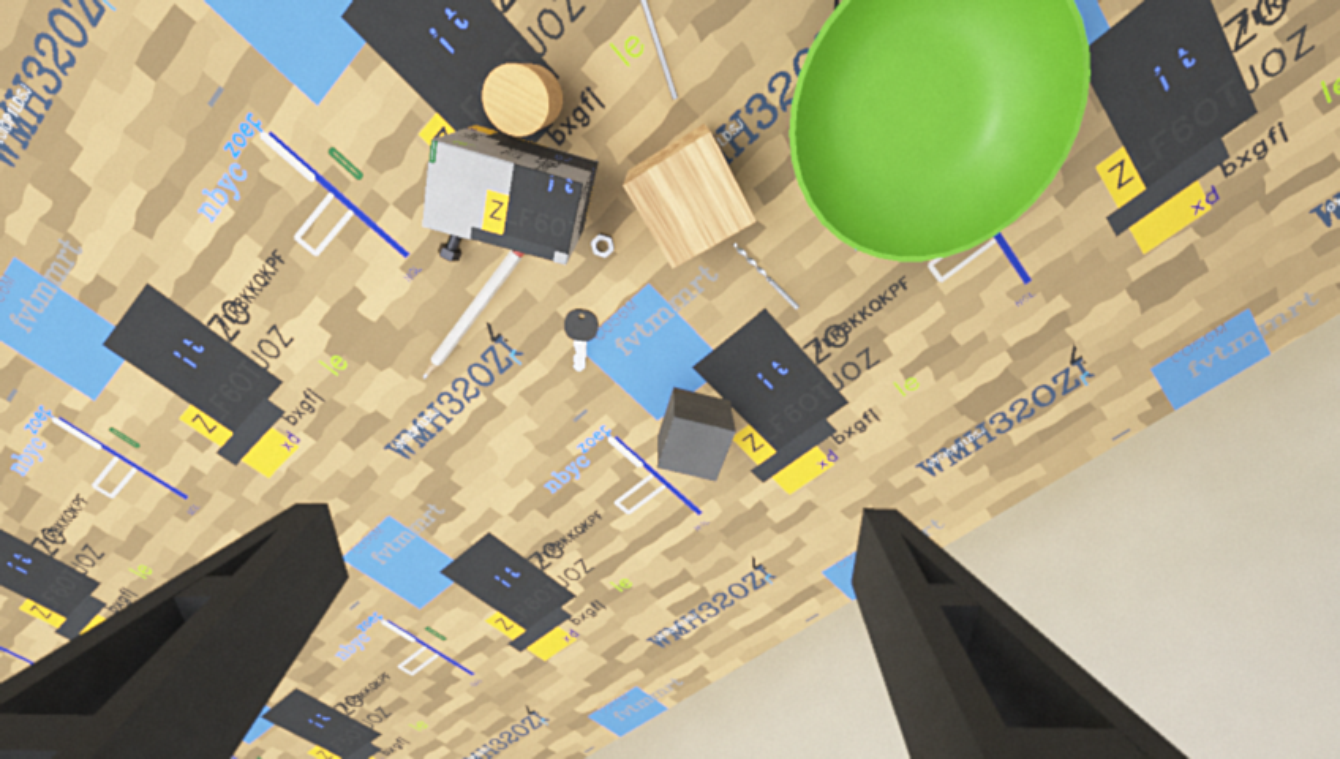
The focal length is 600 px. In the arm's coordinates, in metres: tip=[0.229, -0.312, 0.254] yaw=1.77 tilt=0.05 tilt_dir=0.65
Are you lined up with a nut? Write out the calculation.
Nut: at (602, 252)
Going straight down, the gripper lands at: (648, 181)
Offset right in the picture: about -0.032 m
Offset up in the picture: about -0.052 m
Picture right, in the arm's axes = (cos(yaw), sin(yaw)) = (cos(1.77), sin(1.77)) = (-0.198, 0.980)
Picture up, in the arm's axes = (-sin(yaw), cos(yaw)) = (-0.980, -0.198)
Move = offset right * picture right + offset up * picture up = -0.032 * (-0.198, 0.980) + (-0.052) * (-0.980, -0.198) = (0.057, -0.021) m
New position = tip + move = (0.229, -0.312) + (0.057, -0.021) = (0.286, -0.333) m
Length of the move = sqrt(0.057^2 + (-0.021)^2) = 0.061 m
Lined up (within 0.02 m)? 0.061 >= 0.02, so no
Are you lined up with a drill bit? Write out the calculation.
Drill bit: at (768, 279)
Going straight down, the gripper lands at: (648, 181)
Offset right in the picture: about 0.077 m
Offset up in the picture: about -0.071 m
Picture right, in the arm's axes = (cos(yaw), sin(yaw)) = (cos(1.77), sin(1.77)) = (-0.198, 0.980)
Picture up, in the arm's axes = (-sin(yaw), cos(yaw)) = (-0.980, -0.198)
Move = offset right * picture right + offset up * picture up = 0.077 * (-0.198, 0.980) + (-0.071) * (-0.980, -0.198) = (0.054, 0.090) m
New position = tip + move = (0.229, -0.312) + (0.054, 0.090) = (0.283, -0.222) m
Length of the move = sqrt(0.054^2 + 0.090^2) = 0.105 m
Lined up (within 0.02 m)? 0.105 >= 0.02, so no
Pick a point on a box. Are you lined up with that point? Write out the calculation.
Box: at (508, 192)
Going straight down, the gripper lands at: (648, 181)
Offset right in the picture: about -0.070 m
Offset up in the picture: about -0.001 m
Picture right, in the arm's axes = (cos(yaw), sin(yaw)) = (cos(1.77), sin(1.77)) = (-0.198, 0.980)
Picture up, in the arm's axes = (-sin(yaw), cos(yaw)) = (-0.980, -0.198)
Move = offset right * picture right + offset up * picture up = -0.070 * (-0.198, 0.980) + (-0.001) * (-0.980, -0.198) = (0.015, -0.068) m
New position = tip + move = (0.229, -0.312) + (0.015, -0.068) = (0.244, -0.380) m
Length of the move = sqrt(0.015^2 + (-0.068)^2) = 0.070 m
Lined up (within 0.02 m)? 0.070 >= 0.02, so no
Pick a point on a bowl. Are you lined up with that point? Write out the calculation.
Bowl: at (936, 119)
Going straight down, the gripper lands at: (648, 181)
Offset right in the picture: about 0.168 m
Offset up in the picture: about 0.026 m
Picture right, in the arm's axes = (cos(yaw), sin(yaw)) = (cos(1.77), sin(1.77)) = (-0.198, 0.980)
Picture up, in the arm's axes = (-sin(yaw), cos(yaw)) = (-0.980, -0.198)
Move = offset right * picture right + offset up * picture up = 0.168 * (-0.198, 0.980) + 0.026 * (-0.980, -0.198) = (-0.059, 0.159) m
New position = tip + move = (0.229, -0.312) + (-0.059, 0.159) = (0.170, -0.153) m
Length of the move = sqrt((-0.059)^2 + 0.159^2) = 0.170 m
Lined up (within 0.02 m)? 0.170 >= 0.02, so no
